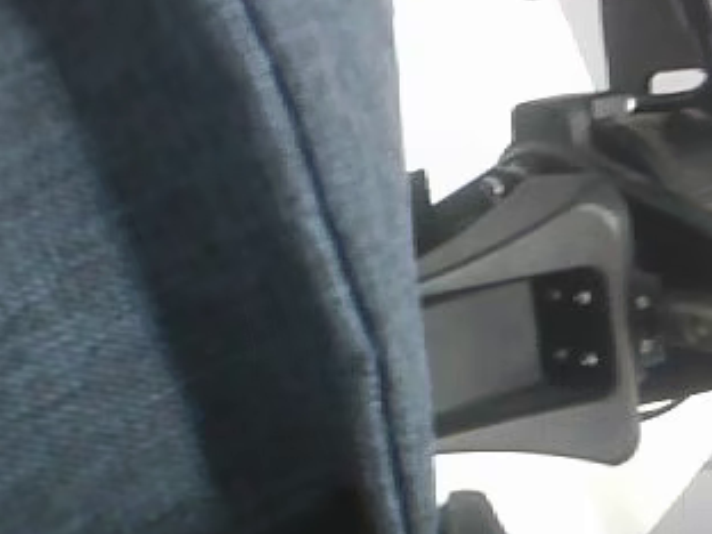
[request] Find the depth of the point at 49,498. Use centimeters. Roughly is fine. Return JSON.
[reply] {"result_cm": 9}
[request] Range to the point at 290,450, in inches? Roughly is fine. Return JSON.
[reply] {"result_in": 4}
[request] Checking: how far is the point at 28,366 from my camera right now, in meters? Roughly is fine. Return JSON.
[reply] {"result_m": 0.09}
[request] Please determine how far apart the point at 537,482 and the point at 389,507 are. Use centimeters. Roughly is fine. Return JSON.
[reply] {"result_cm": 51}
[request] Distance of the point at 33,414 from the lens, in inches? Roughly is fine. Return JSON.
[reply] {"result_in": 4}
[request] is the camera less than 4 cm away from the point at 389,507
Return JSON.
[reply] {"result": false}
